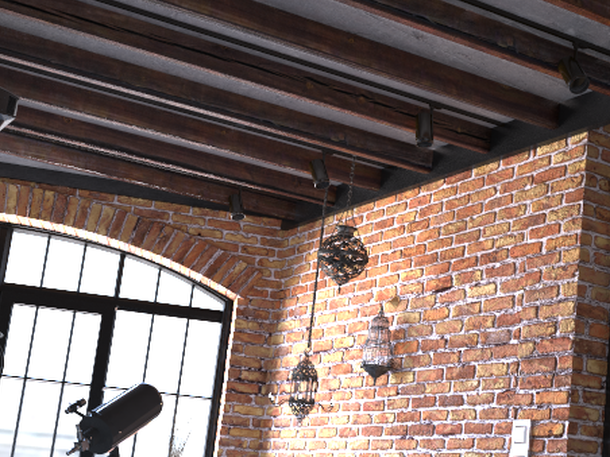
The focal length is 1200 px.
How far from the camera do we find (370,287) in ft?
21.4

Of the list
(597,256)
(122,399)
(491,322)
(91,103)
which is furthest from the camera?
(122,399)

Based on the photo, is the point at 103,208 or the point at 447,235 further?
the point at 103,208

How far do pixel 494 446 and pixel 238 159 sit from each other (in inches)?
93.5

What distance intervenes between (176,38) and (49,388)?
40.7 metres

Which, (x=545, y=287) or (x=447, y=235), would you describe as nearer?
(x=545, y=287)

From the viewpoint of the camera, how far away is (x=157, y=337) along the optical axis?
45.1 metres

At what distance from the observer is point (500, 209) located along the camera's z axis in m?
5.56

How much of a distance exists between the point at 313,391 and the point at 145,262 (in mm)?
1887

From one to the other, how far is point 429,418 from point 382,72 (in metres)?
1.82

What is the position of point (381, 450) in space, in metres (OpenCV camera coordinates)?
(0.39, 1.13, 6.07)

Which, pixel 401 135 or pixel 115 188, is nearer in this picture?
pixel 401 135

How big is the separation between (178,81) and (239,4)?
3.43 feet

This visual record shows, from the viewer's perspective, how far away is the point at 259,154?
6250 millimetres

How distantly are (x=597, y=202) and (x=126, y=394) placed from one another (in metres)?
2.85

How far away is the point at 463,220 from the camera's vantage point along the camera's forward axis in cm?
582

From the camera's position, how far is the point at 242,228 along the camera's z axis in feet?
25.0

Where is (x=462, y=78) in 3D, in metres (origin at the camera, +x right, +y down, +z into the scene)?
(0.66, -0.63, 4.99)

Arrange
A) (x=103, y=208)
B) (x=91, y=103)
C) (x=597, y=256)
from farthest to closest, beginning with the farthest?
(x=103, y=208), (x=91, y=103), (x=597, y=256)

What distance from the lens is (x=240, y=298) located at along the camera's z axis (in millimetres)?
7524

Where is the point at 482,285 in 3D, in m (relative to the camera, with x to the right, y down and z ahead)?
(0.83, 0.27, 5.56)

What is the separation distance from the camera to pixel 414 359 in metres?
5.96

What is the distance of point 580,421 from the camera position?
483 centimetres
